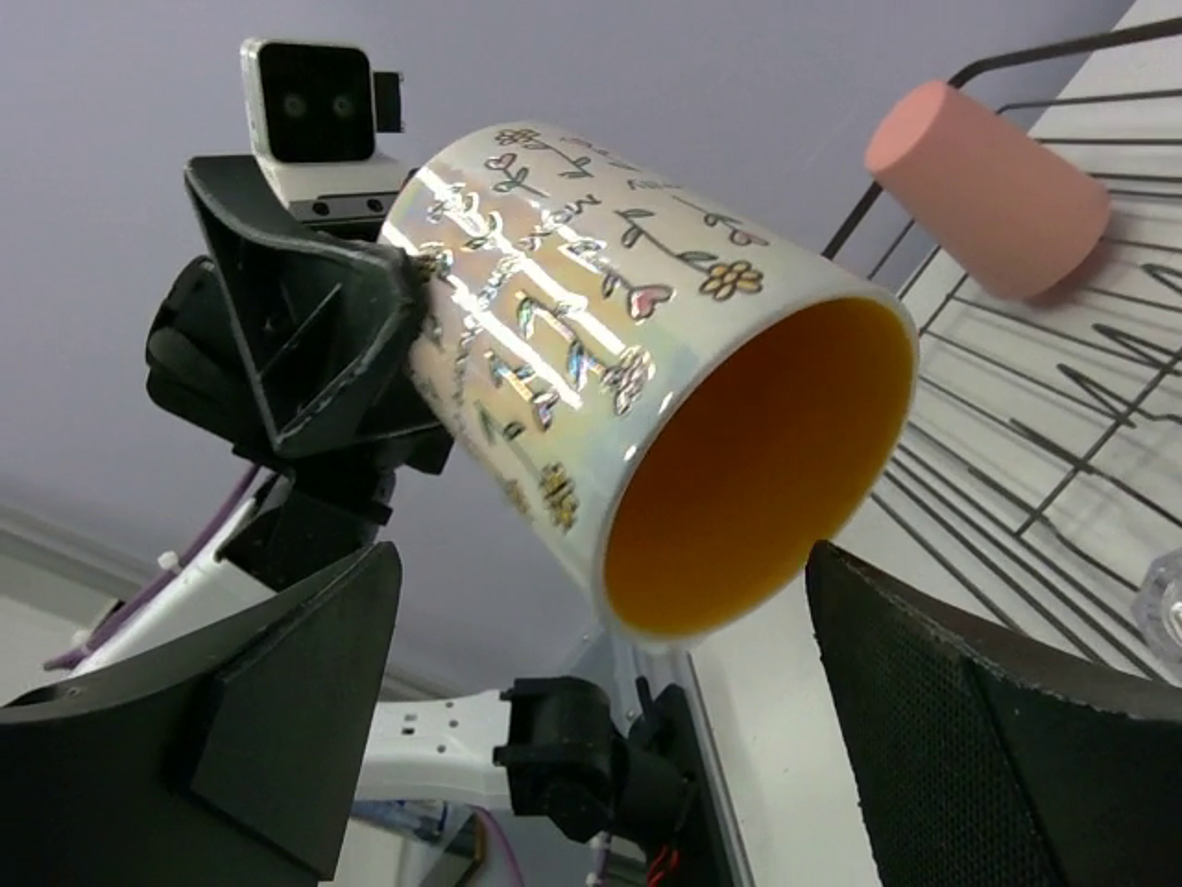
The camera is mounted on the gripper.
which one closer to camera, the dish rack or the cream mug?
the cream mug
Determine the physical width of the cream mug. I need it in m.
around 0.074 m
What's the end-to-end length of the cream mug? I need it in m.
around 0.108 m
